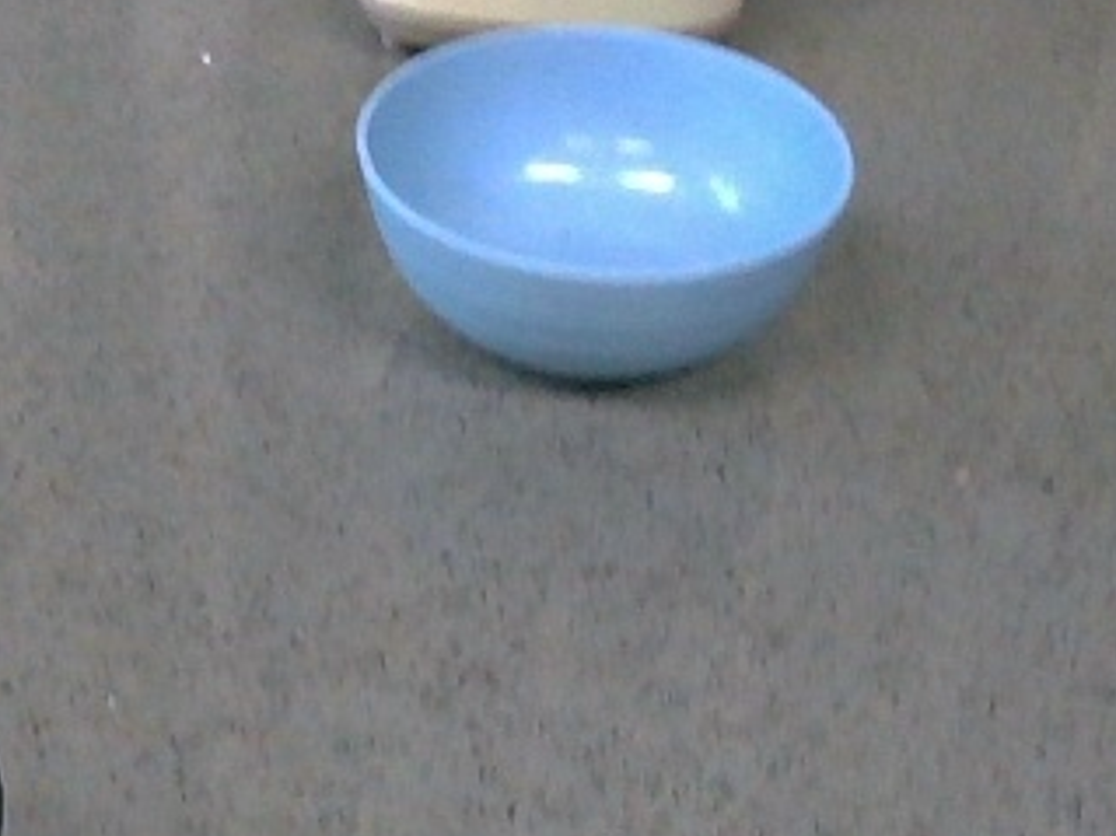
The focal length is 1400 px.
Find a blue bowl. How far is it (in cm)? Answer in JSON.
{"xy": [606, 201], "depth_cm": 43.0}
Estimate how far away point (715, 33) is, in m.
0.511
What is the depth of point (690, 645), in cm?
31.3
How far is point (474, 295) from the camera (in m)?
0.346
